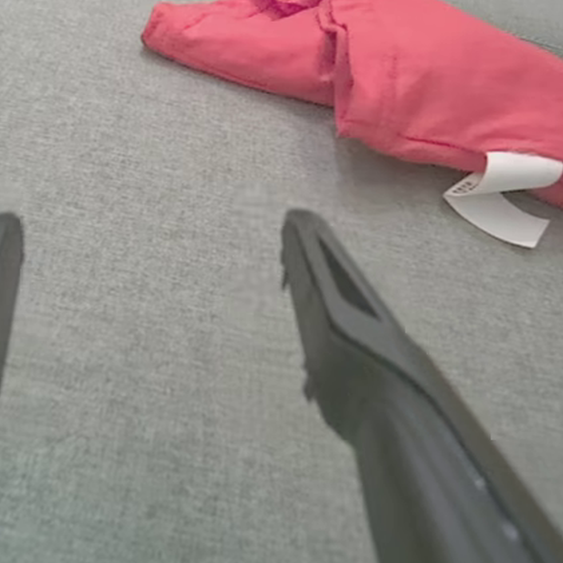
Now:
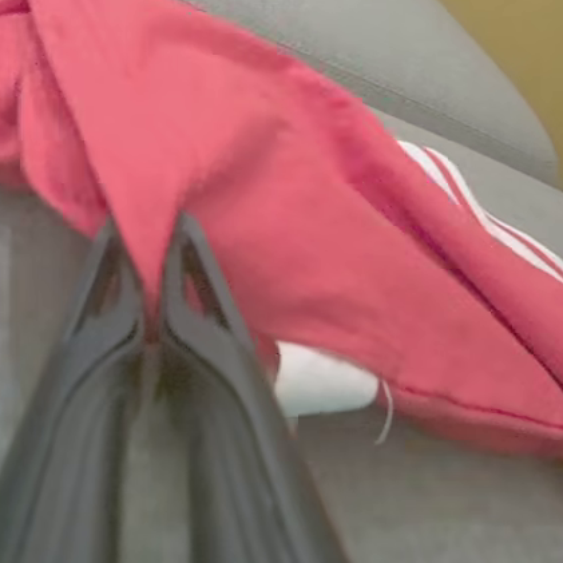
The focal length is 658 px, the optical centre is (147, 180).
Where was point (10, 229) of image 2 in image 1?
[331, 129]
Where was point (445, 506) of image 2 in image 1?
out of view
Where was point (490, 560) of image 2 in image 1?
out of view
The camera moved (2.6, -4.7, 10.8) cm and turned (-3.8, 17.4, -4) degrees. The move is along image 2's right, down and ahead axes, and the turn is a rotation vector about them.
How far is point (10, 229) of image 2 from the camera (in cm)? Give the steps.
In image 1: (331, 129)
Lens distortion: small
Corrected for the turn = (331, 129) rotated by (3.8, -17.4, 4) degrees = (132, 93)
Shift in y = 93 - 229 = -136 px
Pixels from centre = 93 - 180 = -87 px
Depth = (focal length * move down - pixels from centre * move ahead) / shift = (658 * (-4.7) - (-87) * 10.8) / (-136) = (-3092.6 - (-939.6)) / (-136) = -2153 / (-136) = 15.8 cm
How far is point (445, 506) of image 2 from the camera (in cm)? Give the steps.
In image 1: out of view, so can't triangulate
Estimated depth: about 15.4 cm
